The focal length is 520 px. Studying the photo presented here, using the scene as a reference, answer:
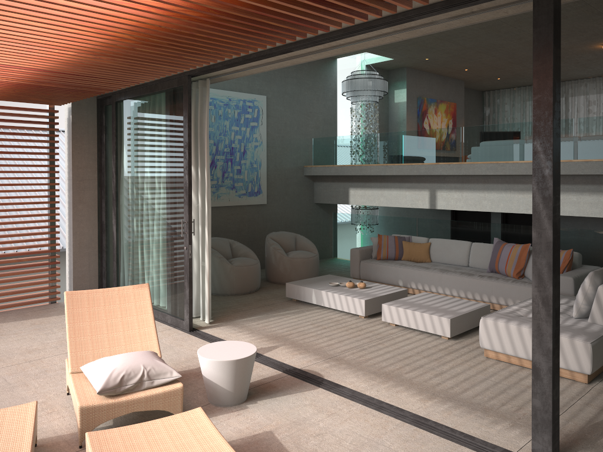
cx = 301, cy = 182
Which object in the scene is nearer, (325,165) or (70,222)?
(70,222)

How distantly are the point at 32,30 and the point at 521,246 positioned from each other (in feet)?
20.2

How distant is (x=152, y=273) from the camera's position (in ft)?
21.5

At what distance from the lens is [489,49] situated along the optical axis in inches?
412

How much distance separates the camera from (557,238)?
10.5 ft

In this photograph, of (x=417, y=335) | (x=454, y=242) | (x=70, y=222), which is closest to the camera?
(x=417, y=335)

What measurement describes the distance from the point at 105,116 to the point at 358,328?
4.72 m

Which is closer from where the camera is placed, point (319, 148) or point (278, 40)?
point (278, 40)

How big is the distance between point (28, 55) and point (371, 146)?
21.1 feet

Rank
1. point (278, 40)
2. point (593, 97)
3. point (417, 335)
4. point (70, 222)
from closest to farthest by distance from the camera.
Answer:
1. point (278, 40)
2. point (417, 335)
3. point (70, 222)
4. point (593, 97)

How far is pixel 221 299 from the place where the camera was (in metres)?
7.42

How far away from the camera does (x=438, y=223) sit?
9.27 m

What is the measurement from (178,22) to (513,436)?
3551 mm

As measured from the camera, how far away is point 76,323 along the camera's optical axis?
423cm

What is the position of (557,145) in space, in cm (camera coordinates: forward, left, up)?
(320, -157, 23)

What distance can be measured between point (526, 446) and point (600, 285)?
211 centimetres

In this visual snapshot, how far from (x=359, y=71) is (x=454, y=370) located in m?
7.56

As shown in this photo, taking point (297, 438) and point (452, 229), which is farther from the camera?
point (452, 229)

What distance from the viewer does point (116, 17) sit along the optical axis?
3.32m

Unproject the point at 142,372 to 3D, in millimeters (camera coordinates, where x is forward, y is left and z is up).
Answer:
(3688, 1125, -1351)

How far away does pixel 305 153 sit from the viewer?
10631 millimetres

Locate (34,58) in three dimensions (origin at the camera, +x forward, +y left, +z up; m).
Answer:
(4.35, 2.23, 1.03)

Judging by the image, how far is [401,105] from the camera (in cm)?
1229
